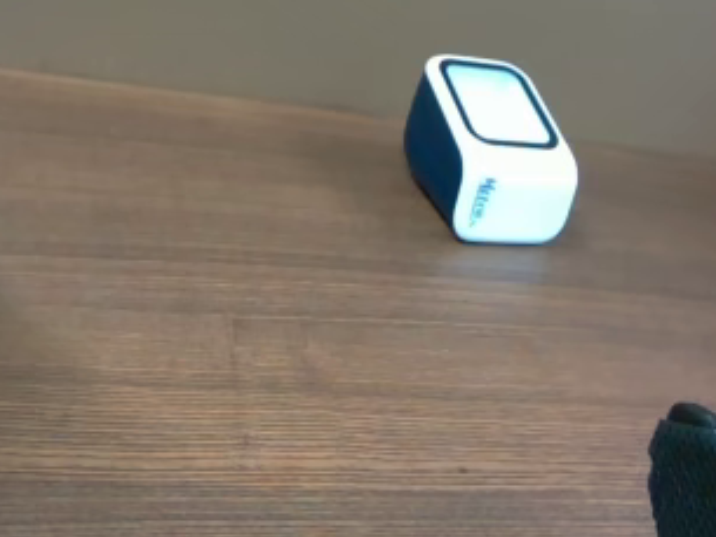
Q1. In a horizontally flipped, selfie-style version of this photo, is the white barcode scanner on the right or left?
A1. left

Q2. If this photo were rotated 180 degrees, which side would the white barcode scanner be on, left or right?
A2. left

